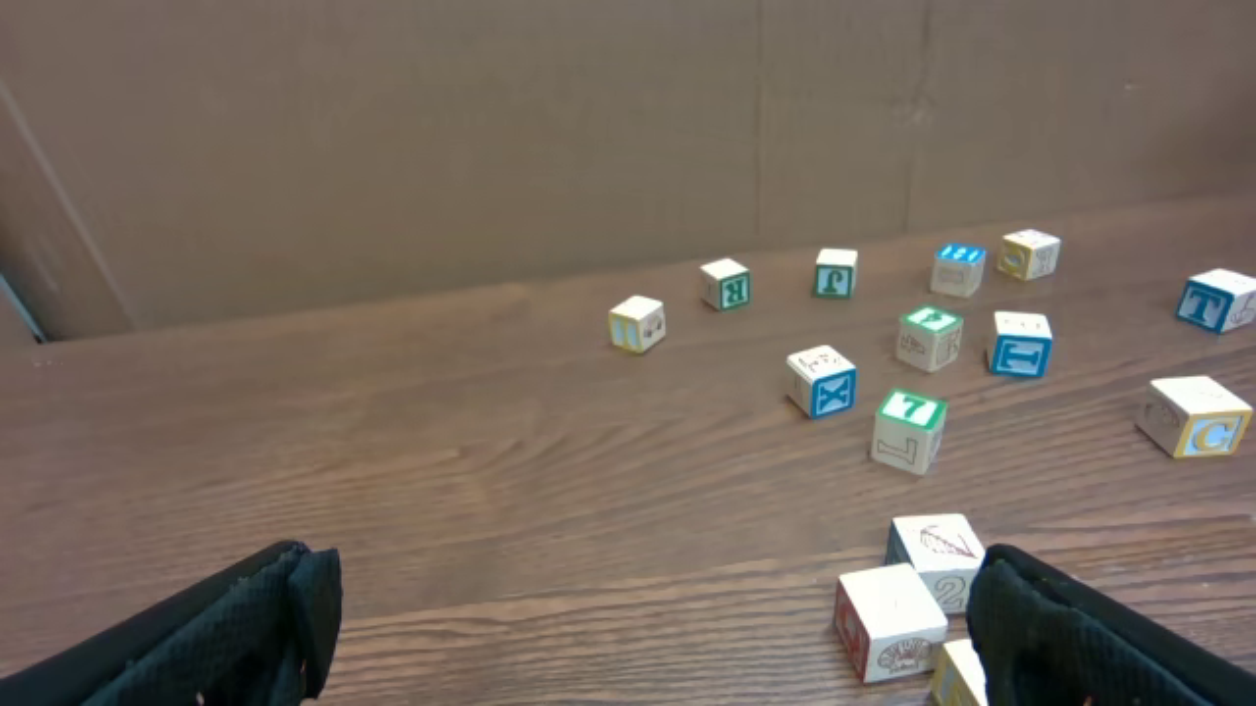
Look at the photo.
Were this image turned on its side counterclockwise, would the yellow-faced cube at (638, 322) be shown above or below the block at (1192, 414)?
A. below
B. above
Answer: A.
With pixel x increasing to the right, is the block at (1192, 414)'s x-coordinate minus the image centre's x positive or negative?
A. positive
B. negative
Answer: A.
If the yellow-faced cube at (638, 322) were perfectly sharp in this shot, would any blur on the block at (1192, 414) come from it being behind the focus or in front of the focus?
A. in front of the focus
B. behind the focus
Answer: A.
